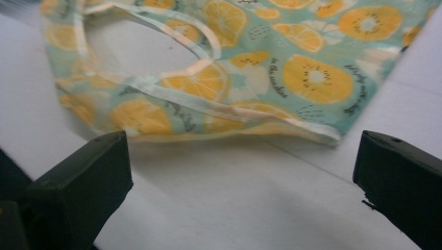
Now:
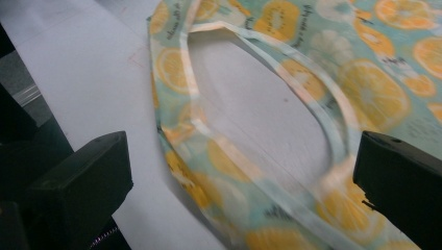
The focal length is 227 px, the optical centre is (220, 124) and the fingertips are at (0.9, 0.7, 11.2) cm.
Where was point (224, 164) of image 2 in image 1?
[100, 83]
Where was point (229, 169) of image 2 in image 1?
[103, 84]
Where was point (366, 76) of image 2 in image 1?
[217, 9]
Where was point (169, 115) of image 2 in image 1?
[61, 68]
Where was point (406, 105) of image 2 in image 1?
[245, 20]
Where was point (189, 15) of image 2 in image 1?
[79, 0]
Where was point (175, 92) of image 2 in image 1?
[64, 50]
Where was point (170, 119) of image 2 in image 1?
[63, 72]
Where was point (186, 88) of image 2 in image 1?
[75, 47]
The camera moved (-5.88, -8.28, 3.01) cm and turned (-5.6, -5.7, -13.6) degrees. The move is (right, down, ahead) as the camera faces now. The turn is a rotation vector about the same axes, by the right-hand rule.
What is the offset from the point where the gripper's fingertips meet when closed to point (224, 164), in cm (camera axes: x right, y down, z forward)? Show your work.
In image 1: (100, 83)
Lens distortion: small
Without the rotation = (100, 83) rotated by (5.6, 5.7, 13.6) degrees = (140, 38)
Parallax in y = 38 - 164 = -126 px
Pixels from centre = 38 - 124 = -86 px
Depth = (focal length · move down - pixels from centre · move ahead) / parallax = (227 · (-8.28) - (-86) · 3.01) / (-126) = (-1879.56 - (-258.86)) / (-126) = -1620.7 / (-126) = 12.9 cm
Right of the camera = (x - centre x) · depth / focal length = (224 - 220) · 12.9 / 227 = 0.2 cm
Down from the camera = (y - centre y) · depth / focal length = (164 - 124) · 12.9 / 227 = 2.3 cm
From the fingertips = (right, down, depth) - fingertips = (0.2, 2.3, 12.9) - (0.9, 0.7, 11.2) = (-0.7, 1.6, 1.7) cm
Would closing now pinch that exact spot? no
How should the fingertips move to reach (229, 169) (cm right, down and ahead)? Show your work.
In image 1: (103, 84)
Lens distortion: small
Without the rotation = (103, 84) rotated by (5.6, 5.7, 13.6) degrees = (142, 39)
Parallax in y = 39 - 169 = -130 px
Pixels from centre = 39 - 124 = -85 px
Depth = (focal length · move down - pixels from centre · move ahead) / parallax = (227 · (-8.28) - (-85) · 3.01) / (-130) = (-1879.56 - (-255.85)) / (-130) = -1623.71 / (-130) = 12.5 cm
Right of the camera = (x - centre x) · depth / focal length = (229 - 220) · 12.5 / 227 = 0.5 cm
Down from the camera = (y - centre y) · depth / focal length = (169 - 124) · 12.5 / 227 = 2.5 cm
From the fingertips = (right, down, depth) - fingertips = (0.5, 2.5, 12.5) - (0.9, 0.7, 11.2) = (-0.4, 1.8, 1.3) cm
Would closing now pinch that exact spot? no
